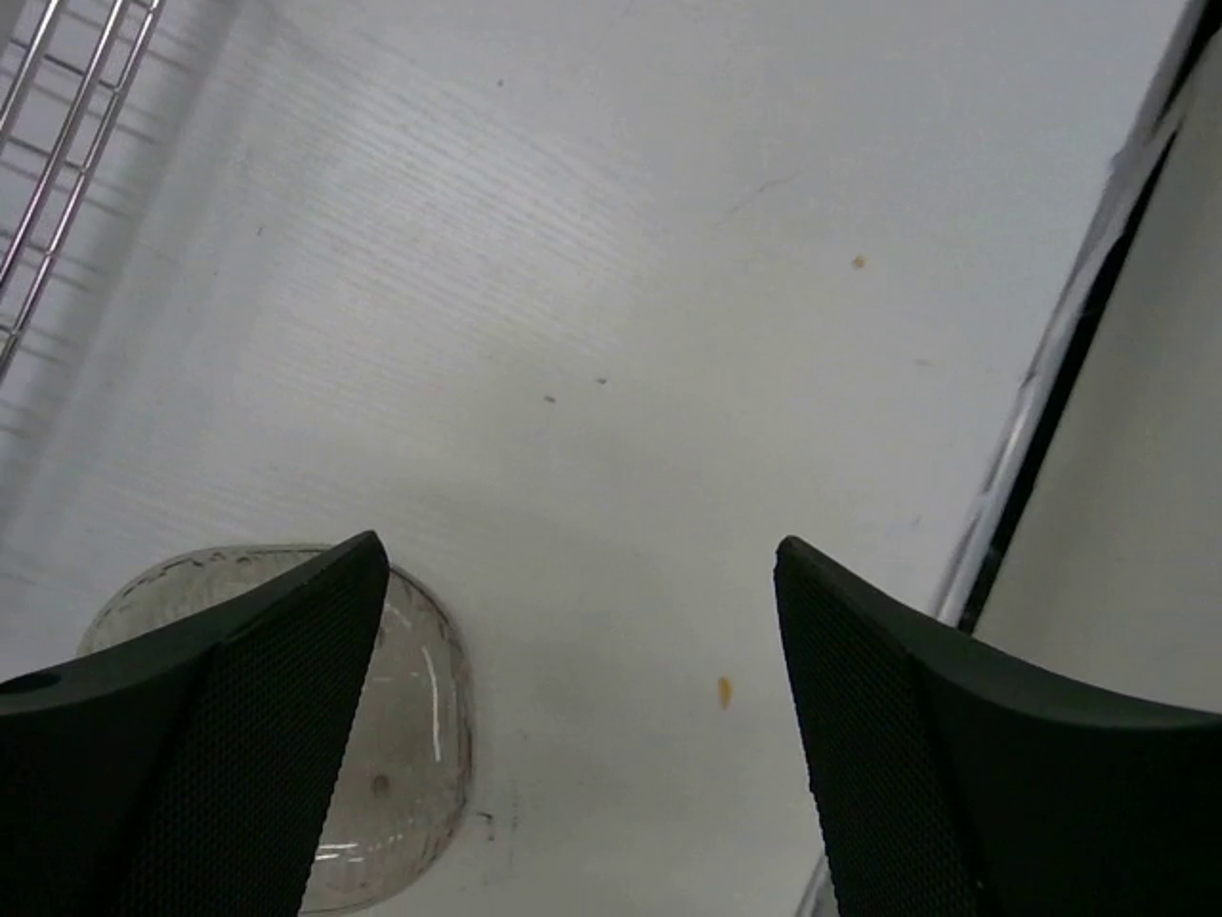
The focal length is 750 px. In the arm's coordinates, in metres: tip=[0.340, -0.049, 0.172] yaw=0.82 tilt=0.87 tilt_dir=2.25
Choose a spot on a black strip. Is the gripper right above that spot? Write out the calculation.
Black strip: pixel (1070, 363)
Going straight down, the gripper lands at: (532, 499)
Offset right in the picture: about 0.251 m
Offset up in the picture: about 0.062 m
Picture right, in the arm's axes = (cos(yaw), sin(yaw)) = (cos(0.82), sin(0.82)) = (0.682, 0.731)
Picture up, in the arm's axes = (-sin(yaw), cos(yaw)) = (-0.731, 0.682)
Move = offset right * picture right + offset up * picture up = 0.251 * (0.682, 0.731) + 0.062 * (-0.731, 0.682) = (0.126, 0.226) m
Goal = tip + move = (0.340, -0.049) + (0.126, 0.226) = (0.466, 0.177) m
Distance to move = sqrt(0.126^2 + 0.226^2) = 0.259 m
Lined up (within 0.02 m)? 0.259 >= 0.02, so no
